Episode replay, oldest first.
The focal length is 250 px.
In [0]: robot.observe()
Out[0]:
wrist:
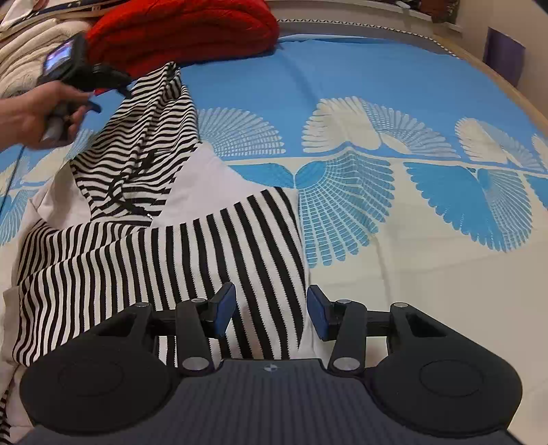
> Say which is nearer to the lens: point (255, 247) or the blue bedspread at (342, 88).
point (255, 247)
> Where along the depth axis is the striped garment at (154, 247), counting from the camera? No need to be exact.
about 24 cm
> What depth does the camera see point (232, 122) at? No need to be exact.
about 39 cm
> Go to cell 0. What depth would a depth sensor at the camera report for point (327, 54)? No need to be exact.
about 57 cm
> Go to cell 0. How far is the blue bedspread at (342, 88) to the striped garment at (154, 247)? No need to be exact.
about 44 cm
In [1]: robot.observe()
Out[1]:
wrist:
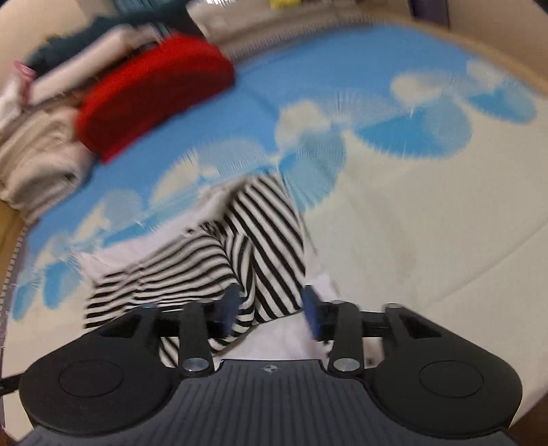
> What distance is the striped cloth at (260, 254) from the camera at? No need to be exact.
about 34 cm
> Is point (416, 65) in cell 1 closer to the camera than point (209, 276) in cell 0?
no
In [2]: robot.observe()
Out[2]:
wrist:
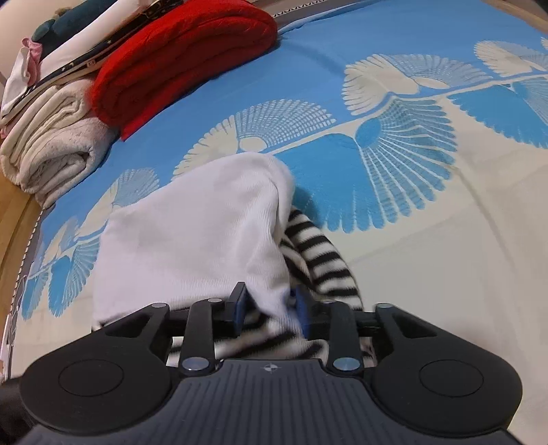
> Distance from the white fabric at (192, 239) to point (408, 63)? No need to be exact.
about 43 cm
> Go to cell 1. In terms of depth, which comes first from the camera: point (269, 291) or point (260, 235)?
point (269, 291)
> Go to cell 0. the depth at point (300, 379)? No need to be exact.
about 5 cm
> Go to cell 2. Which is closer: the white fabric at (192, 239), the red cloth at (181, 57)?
the white fabric
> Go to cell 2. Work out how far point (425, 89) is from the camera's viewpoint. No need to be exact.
about 27 cm
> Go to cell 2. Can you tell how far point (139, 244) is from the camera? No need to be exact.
about 21 cm
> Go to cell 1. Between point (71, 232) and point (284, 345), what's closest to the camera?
point (284, 345)
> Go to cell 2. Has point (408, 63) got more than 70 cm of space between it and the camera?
no
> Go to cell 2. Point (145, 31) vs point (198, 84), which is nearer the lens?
point (145, 31)
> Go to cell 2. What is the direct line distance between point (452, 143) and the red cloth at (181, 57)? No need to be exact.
about 65 cm
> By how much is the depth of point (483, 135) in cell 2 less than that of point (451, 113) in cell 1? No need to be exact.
20 cm
